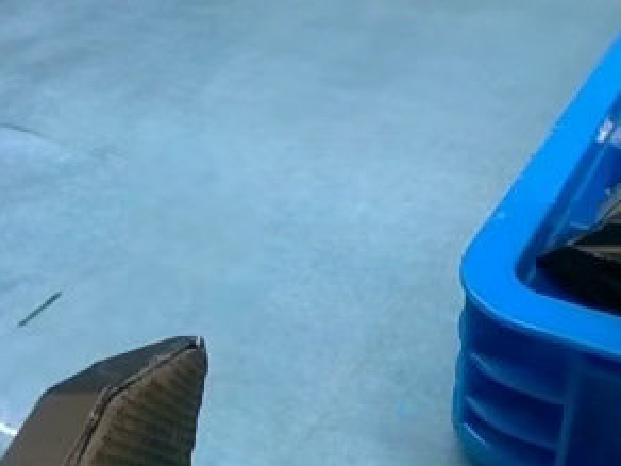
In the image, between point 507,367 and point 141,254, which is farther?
point 141,254

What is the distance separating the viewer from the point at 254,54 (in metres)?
0.513

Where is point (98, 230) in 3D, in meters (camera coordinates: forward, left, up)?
(0.365, 0.089, 0.001)

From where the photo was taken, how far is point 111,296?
32.7 centimetres

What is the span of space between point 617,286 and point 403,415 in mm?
88

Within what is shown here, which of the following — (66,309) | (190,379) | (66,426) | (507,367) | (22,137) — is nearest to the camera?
(66,426)

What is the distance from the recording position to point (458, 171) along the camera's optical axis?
0.384m

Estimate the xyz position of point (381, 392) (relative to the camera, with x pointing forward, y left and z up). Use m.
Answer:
(0.266, -0.023, -0.052)

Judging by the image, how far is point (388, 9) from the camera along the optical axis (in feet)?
1.852

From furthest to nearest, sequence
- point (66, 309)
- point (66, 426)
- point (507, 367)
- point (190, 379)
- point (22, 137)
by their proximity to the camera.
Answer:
point (22, 137) > point (66, 309) > point (507, 367) > point (190, 379) > point (66, 426)

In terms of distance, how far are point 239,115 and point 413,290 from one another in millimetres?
176

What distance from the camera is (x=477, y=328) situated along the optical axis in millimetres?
198

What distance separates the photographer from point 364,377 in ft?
0.896

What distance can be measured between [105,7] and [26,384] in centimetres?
37.5

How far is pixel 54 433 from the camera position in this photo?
0.256 feet

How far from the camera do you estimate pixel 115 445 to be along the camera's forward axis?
79 mm

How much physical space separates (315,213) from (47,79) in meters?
0.220

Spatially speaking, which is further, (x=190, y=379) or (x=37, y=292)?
(x=37, y=292)

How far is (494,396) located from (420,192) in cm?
17.3

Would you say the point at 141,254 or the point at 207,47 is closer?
the point at 141,254

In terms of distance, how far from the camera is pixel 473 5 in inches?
22.24

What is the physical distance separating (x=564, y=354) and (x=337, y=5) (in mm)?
437

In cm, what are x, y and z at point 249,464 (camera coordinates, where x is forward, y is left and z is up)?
(24.9, 1.7, -6.9)
